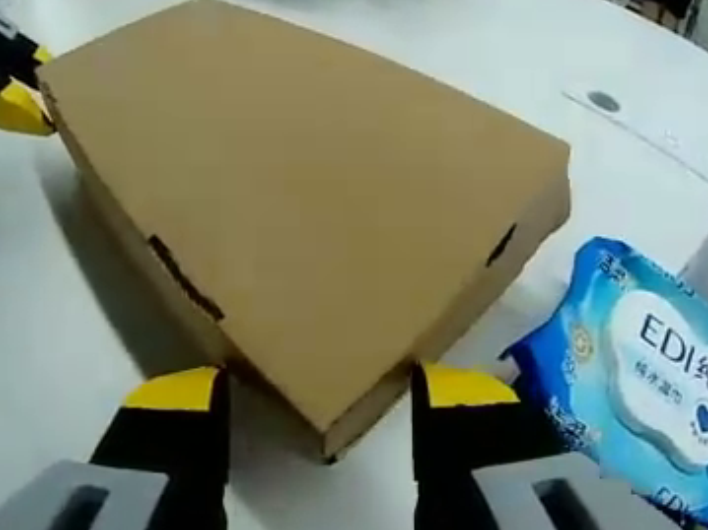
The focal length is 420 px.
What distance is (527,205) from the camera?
131mm

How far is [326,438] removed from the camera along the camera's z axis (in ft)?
0.31

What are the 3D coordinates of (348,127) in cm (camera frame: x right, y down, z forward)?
(-0.2, -5.3, 15.4)

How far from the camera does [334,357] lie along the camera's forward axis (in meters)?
0.10

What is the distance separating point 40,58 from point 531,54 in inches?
19.86

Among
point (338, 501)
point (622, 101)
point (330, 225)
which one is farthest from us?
point (622, 101)

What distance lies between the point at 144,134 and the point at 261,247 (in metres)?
0.08

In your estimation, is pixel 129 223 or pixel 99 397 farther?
pixel 99 397

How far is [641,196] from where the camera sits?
276 mm

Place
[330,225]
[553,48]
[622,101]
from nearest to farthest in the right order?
[330,225], [622,101], [553,48]

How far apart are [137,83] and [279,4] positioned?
415 millimetres

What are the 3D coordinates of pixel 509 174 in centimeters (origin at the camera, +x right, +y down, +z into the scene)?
(5.6, -3.1, 14.0)

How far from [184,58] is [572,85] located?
394mm

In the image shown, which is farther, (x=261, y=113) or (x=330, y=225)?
(x=261, y=113)

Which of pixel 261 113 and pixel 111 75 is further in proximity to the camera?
pixel 111 75

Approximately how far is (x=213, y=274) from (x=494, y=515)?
0.09 m

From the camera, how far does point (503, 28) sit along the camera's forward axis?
0.47 metres

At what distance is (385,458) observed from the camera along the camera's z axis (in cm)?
17.0

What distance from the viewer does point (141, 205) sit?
127 mm

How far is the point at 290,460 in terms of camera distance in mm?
167

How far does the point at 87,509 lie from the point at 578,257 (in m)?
0.22

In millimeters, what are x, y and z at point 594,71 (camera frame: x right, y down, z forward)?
(303, -219, 408)

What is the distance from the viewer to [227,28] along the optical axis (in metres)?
0.21
